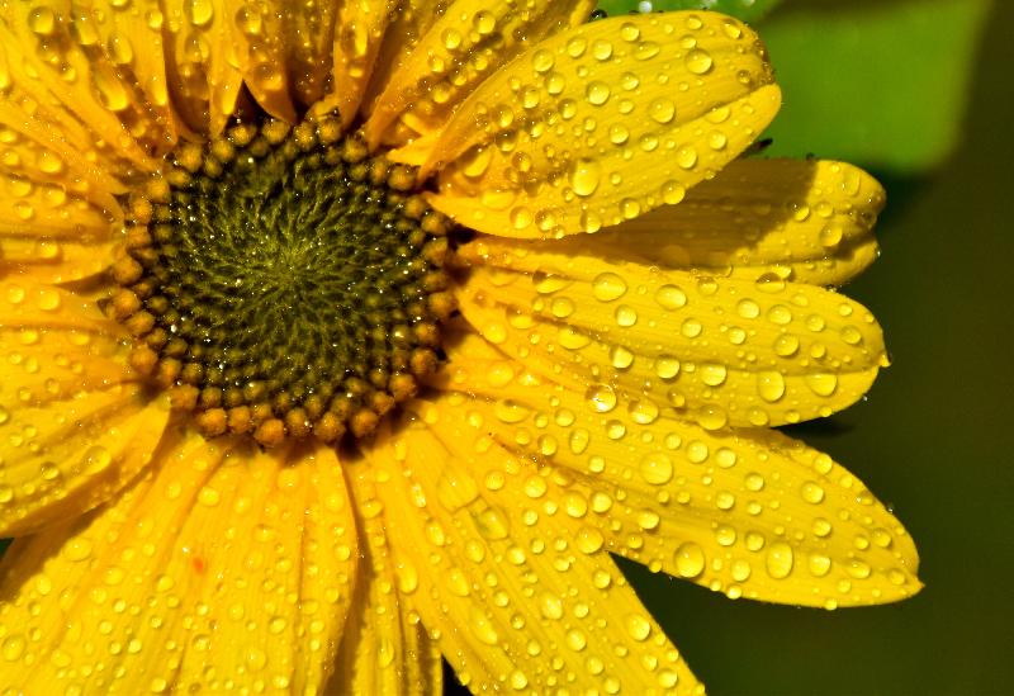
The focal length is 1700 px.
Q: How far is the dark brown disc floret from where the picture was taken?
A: Approx. 0.098 metres.
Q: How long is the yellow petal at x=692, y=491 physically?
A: Approx. 0.027 metres.
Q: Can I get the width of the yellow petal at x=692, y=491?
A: Approx. 0.008 metres.
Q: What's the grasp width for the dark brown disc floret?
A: Approx. 0.019 metres.
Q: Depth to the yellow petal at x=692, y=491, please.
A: Approx. 0.090 metres.
